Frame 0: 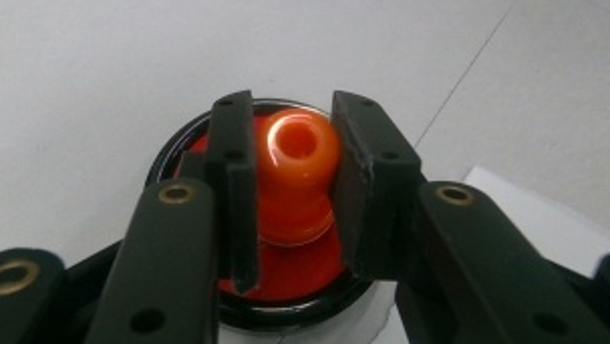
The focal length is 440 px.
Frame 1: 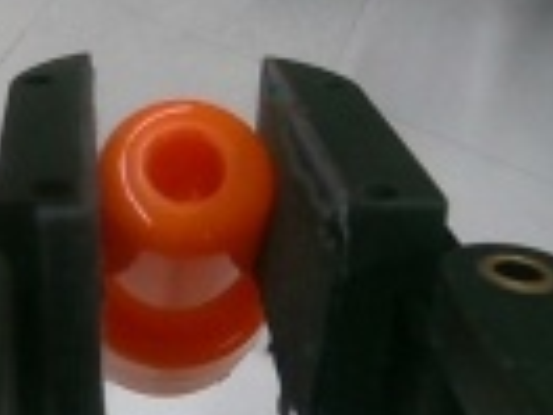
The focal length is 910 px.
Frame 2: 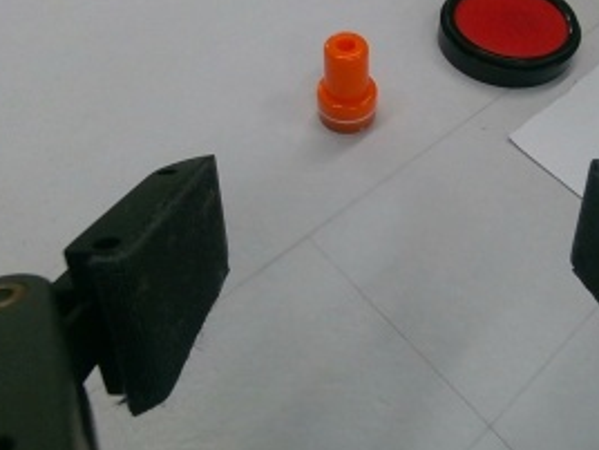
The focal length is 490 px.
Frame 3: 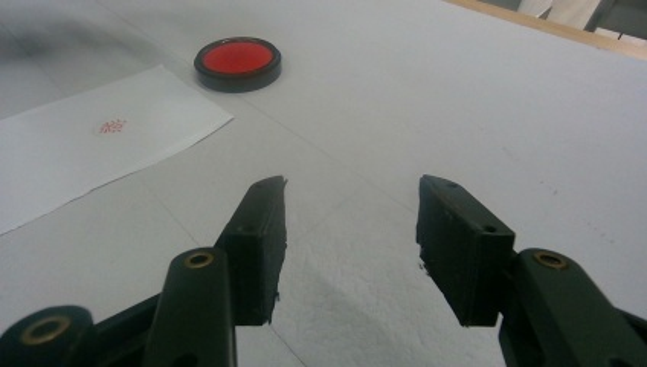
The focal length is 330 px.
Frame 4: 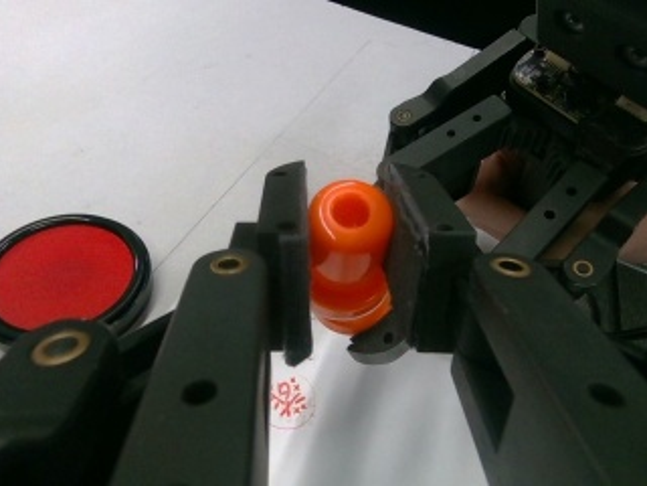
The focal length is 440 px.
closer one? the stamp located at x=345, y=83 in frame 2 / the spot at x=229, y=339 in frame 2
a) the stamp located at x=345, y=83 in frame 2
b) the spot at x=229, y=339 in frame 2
b)
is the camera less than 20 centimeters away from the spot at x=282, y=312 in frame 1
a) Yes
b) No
a)
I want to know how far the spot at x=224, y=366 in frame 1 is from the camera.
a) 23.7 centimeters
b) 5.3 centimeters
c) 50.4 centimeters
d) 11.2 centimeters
d)
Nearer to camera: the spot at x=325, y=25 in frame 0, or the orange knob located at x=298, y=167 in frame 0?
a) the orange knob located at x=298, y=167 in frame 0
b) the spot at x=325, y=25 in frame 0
a)
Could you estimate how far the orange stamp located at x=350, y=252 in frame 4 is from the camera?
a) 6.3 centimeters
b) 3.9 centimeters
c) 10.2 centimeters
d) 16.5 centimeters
c)
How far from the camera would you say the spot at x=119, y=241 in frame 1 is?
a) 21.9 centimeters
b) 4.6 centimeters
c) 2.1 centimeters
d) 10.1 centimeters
d)
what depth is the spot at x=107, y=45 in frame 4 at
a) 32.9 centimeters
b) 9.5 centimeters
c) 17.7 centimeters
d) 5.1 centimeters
a)
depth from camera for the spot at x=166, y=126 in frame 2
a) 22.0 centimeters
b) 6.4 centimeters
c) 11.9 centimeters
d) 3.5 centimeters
a)
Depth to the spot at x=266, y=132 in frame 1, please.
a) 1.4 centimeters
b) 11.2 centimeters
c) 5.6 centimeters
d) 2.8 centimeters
b)
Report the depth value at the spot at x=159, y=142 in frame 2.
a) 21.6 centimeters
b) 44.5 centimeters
a)
